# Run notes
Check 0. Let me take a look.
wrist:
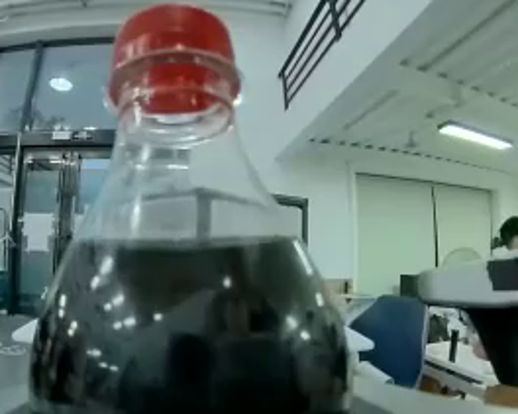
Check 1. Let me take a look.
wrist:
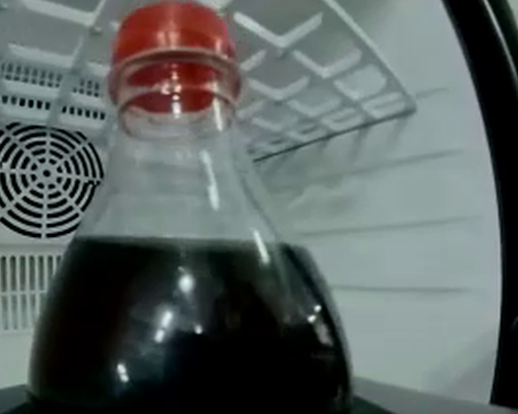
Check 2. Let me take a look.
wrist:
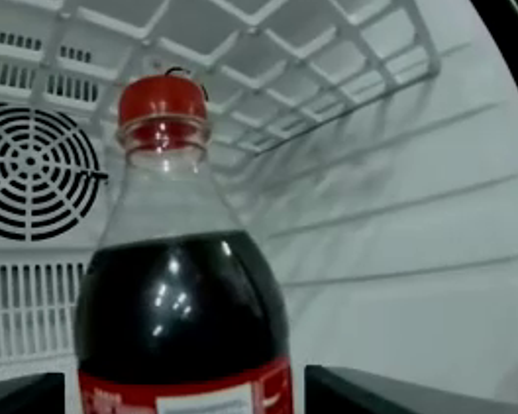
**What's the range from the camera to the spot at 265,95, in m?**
0.17m

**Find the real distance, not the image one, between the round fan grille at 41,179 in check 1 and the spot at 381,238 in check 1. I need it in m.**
0.22m

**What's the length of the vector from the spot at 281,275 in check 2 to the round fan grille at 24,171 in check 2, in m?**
0.19m

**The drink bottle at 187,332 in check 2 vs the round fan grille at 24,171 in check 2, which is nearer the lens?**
the drink bottle

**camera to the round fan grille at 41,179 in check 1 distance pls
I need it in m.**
0.15m

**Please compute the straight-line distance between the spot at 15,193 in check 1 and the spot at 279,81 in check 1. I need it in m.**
0.23m

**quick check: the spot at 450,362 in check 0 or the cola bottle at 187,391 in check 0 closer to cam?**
the cola bottle at 187,391 in check 0

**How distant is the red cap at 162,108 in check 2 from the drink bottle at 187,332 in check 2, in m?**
0.06m

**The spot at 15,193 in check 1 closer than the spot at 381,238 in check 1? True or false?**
true

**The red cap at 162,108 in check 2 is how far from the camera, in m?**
0.08m

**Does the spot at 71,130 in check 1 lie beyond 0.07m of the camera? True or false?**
true

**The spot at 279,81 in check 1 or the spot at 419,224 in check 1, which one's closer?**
the spot at 419,224 in check 1

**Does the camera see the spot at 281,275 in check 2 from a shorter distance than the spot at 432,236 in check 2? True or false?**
false

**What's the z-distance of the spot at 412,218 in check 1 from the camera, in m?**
0.19m

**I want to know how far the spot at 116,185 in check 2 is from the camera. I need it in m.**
0.17m

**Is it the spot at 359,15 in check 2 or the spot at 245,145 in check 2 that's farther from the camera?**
the spot at 245,145 in check 2

